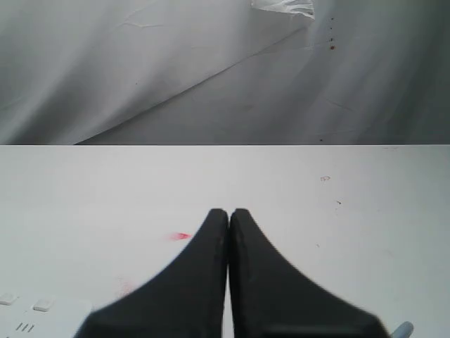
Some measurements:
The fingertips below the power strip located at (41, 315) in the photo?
nope
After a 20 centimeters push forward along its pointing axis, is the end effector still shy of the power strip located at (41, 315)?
nope
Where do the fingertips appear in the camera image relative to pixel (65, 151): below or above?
below
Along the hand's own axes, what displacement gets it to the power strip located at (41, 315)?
left 16.0 centimeters, down 16.5 centimeters and forward 13.9 centimeters
